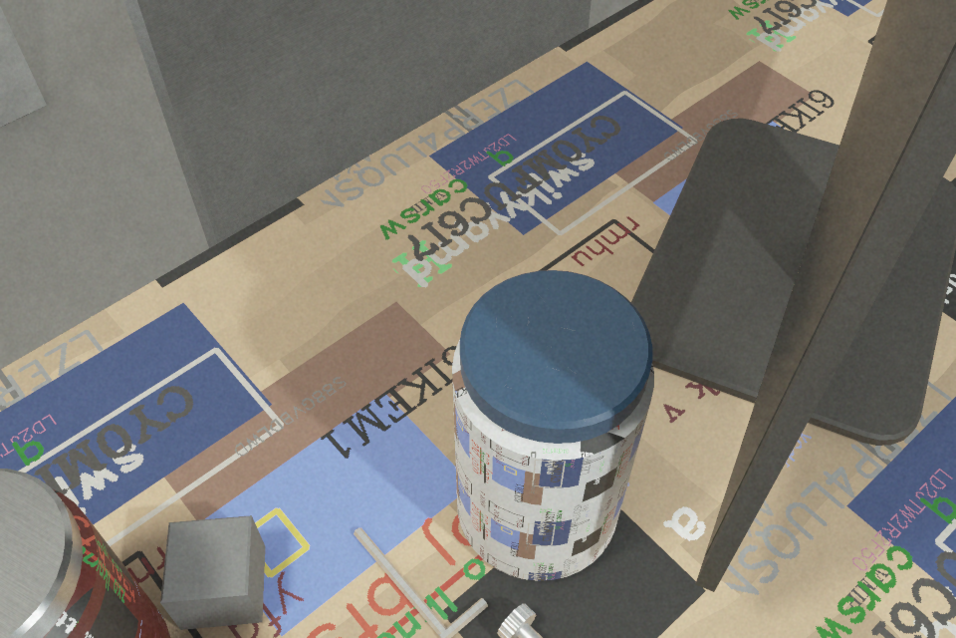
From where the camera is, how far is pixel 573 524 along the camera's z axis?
0.42 metres

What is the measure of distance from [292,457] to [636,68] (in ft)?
1.28

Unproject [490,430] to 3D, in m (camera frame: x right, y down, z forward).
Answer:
(0.005, 0.043, 0.373)

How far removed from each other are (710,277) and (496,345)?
0.800ft

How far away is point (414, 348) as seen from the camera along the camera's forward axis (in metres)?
0.56

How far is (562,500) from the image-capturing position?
39.8 cm

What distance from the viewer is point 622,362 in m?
0.37

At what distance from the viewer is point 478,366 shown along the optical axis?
370 millimetres

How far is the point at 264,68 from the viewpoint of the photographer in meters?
1.42

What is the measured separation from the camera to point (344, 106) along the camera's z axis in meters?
1.58

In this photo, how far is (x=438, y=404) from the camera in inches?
21.08

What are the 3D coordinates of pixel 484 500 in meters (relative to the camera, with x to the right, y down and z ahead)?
(0.003, 0.080, 0.421)

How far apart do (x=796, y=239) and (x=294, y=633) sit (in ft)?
1.23

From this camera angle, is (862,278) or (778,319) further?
(778,319)

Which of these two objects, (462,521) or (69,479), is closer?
(462,521)

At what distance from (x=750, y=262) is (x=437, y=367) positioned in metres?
0.20

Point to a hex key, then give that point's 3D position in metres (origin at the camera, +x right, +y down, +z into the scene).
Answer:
(414, 595), at (-0.031, 0.135, 0.466)

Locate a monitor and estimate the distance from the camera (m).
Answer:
(759, 245), 0.592 m

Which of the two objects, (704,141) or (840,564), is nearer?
(840,564)
